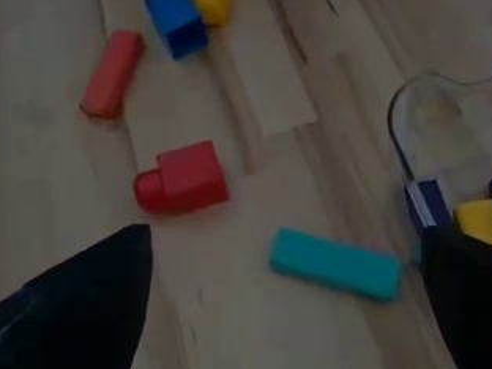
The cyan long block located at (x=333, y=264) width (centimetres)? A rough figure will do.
3 cm wide.
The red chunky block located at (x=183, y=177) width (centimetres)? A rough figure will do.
6 cm wide.
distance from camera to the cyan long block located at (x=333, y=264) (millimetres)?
About 306 mm from the camera.
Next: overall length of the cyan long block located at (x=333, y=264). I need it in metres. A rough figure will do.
It comes to about 0.08 m.
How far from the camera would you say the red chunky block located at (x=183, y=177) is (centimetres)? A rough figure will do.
Roughly 33 cm.
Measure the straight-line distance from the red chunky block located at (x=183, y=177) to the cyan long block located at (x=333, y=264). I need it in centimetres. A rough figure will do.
11 cm
